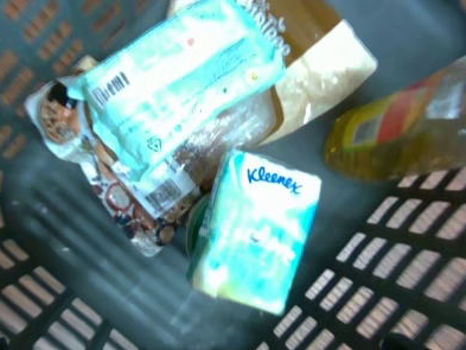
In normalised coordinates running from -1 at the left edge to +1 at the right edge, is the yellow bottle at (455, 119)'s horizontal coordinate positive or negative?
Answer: positive
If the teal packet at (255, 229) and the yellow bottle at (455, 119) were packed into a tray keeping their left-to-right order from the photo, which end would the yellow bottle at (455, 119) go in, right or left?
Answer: right
